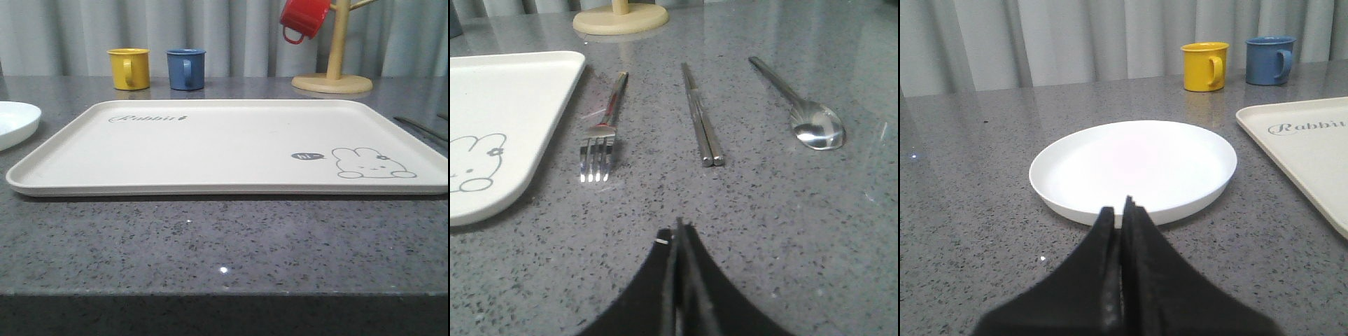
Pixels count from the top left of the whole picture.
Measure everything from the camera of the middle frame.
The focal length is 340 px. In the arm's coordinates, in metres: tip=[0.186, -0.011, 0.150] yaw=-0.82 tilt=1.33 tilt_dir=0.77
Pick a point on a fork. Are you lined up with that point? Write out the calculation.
Fork: at (602, 132)
Spot straight below the gripper: (690, 326)
Gap right in the picture ~ -0.055 m
Gap up in the picture ~ 0.135 m
Picture right, in the arm's axes = (cos(yaw), sin(yaw)) = (cos(-0.82), sin(-0.82)) = (0.682, -0.731)
Picture up, in the arm's axes = (-sin(yaw), cos(yaw)) = (0.731, 0.682)
Move = gap right * picture right + gap up * picture up = -0.055 * (0.682, -0.731) + 0.135 * (0.731, 0.682) = (0.061, 0.132) m
Goal = tip + move = (0.186, -0.011) + (0.061, 0.132) = (0.247, 0.121) m
Length of the move = sqrt(0.061**2 + 0.132**2) = 0.145 m
Lined up (within 0.02 m)? 0.145 >= 0.02, so no
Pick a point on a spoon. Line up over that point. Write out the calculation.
Spoon: at (804, 104)
Spot straight below the gripper: (690, 326)
Gap right in the picture ~ 0.103 m
Gap up in the picture ~ 0.186 m
Picture right, in the arm's axes = (cos(yaw), sin(yaw)) = (cos(-0.82), sin(-0.82)) = (0.682, -0.731)
Picture up, in the arm's axes = (-sin(yaw), cos(yaw)) = (0.731, 0.682)
Move = gap right * picture right + gap up * picture up = 0.103 * (0.682, -0.731) + 0.186 * (0.731, 0.682) = (0.206, 0.052) m
Goal = tip + move = (0.186, -0.011) + (0.206, 0.052) = (0.392, 0.041) m
Length of the move = sqrt(0.206**2 + 0.052**2) = 0.212 m
Lined up before the move (within 0.02 m)? 0.212 >= 0.02, so no
